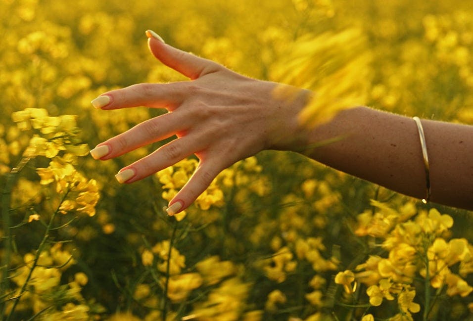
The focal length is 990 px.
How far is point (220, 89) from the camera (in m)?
0.780
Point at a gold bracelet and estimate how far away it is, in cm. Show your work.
Position in the image: (424, 156)
Endpoints: (416, 116), (426, 202)
Apparent span = √((426 − 416)² + (202 − 116)²) = 87 px
Actual span ≈ 7.0 cm
Depth = focal length × actual span / apparent span = 990 × 7.0 / 87 = 79.7 cm
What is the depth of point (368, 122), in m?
0.796
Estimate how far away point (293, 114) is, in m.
0.777
